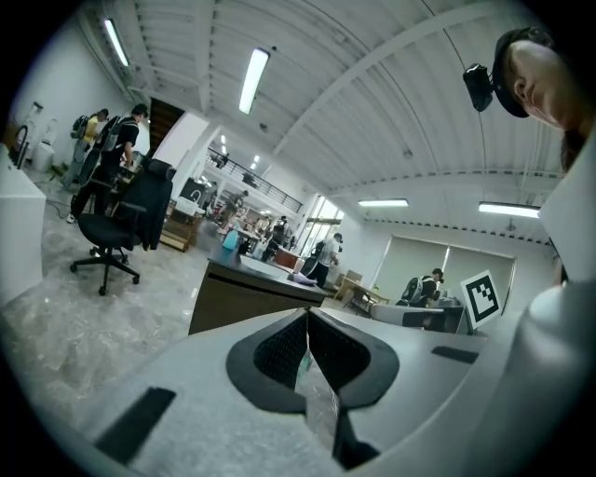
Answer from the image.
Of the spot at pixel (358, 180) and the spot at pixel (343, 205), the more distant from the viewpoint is the spot at pixel (343, 205).
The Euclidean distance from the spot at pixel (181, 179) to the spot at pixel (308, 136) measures 2.7 metres.
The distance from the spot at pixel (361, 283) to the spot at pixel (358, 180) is 3.1 metres.
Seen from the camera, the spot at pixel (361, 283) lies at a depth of 4.2 metres.
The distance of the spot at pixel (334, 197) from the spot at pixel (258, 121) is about 2.8 metres.
